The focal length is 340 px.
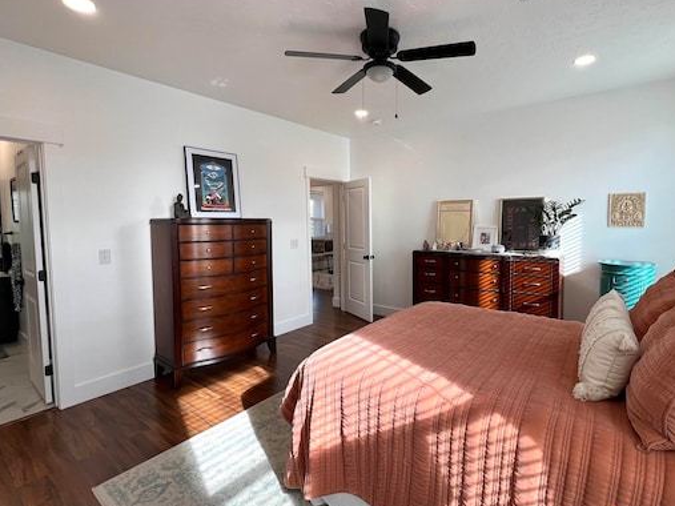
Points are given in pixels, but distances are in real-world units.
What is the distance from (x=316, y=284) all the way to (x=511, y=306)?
4737mm

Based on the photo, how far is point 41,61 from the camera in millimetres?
2712

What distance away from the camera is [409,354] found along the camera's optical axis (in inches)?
67.0

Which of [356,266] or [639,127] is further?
[356,266]

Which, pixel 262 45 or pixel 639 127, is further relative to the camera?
pixel 639 127

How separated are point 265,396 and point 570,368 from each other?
2.28 m

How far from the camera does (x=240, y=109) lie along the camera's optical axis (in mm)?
3877

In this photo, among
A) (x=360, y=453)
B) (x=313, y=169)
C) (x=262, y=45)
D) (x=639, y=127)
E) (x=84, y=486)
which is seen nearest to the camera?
(x=360, y=453)

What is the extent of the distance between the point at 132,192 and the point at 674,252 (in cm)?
510

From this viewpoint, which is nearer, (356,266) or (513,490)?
(513,490)

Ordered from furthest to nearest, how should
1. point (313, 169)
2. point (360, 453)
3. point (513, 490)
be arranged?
point (313, 169), point (360, 453), point (513, 490)

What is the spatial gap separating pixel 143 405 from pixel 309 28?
10.0ft

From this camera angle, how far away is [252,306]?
11.6 ft

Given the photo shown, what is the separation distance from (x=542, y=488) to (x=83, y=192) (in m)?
3.51

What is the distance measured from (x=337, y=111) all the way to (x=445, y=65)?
59.1 inches

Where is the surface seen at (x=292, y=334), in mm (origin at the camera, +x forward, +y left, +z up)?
(4413, 528, -1016)

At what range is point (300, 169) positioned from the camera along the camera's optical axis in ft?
15.0

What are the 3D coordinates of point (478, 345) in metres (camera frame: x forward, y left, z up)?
(1.78, -0.77, -0.49)

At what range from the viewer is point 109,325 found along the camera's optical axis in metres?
3.17

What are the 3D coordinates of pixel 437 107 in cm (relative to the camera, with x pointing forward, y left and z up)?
(378, -118, 170)

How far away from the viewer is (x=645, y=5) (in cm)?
180

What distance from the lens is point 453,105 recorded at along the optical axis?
3726 millimetres

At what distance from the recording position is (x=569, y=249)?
139 inches
